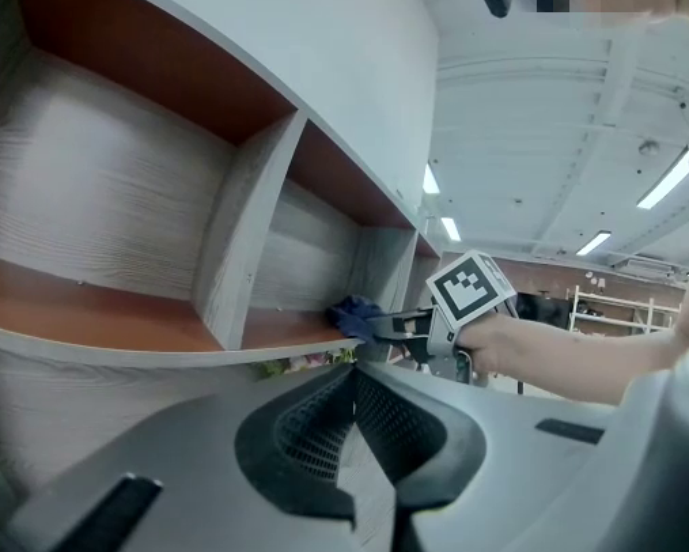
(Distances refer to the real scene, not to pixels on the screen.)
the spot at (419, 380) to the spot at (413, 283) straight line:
22.4 inches.
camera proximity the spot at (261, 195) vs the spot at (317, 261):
The spot at (261, 195).
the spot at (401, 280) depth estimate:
15.5 inches.
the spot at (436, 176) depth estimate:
107.3 inches.
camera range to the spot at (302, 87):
10.5 inches.
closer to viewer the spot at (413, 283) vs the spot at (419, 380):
The spot at (419, 380).
